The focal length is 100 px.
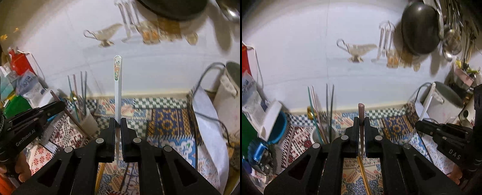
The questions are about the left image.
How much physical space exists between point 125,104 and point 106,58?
0.202m

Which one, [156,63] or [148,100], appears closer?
[156,63]

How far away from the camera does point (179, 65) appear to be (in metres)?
0.287

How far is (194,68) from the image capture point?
0.274 meters

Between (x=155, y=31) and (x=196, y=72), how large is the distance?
0.693 feet

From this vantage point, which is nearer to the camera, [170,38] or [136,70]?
[170,38]

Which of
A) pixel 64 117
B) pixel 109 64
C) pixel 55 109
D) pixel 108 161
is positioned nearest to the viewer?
pixel 108 161

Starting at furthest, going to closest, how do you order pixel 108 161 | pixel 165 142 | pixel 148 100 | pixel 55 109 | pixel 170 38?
1. pixel 148 100
2. pixel 165 142
3. pixel 170 38
4. pixel 55 109
5. pixel 108 161

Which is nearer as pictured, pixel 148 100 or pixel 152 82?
pixel 152 82

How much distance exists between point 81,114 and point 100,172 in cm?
21.7

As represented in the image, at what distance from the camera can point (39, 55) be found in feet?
1.160

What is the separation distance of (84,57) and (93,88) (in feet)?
0.517

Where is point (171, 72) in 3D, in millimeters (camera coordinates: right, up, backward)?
(184, 89, -313)

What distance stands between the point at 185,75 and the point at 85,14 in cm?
40.3

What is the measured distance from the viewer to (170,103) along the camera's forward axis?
0.370 meters

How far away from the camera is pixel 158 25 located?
0.706 feet

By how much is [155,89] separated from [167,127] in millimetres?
156

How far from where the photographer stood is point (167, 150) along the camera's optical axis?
6.3cm

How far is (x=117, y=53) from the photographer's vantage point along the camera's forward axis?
310mm

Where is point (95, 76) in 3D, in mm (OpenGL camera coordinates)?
(-101, 89, -395)

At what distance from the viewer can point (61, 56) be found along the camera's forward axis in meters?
0.346

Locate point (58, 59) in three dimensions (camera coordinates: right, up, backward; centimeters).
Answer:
(-27.6, 17.1, -36.1)

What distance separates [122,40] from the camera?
274 millimetres
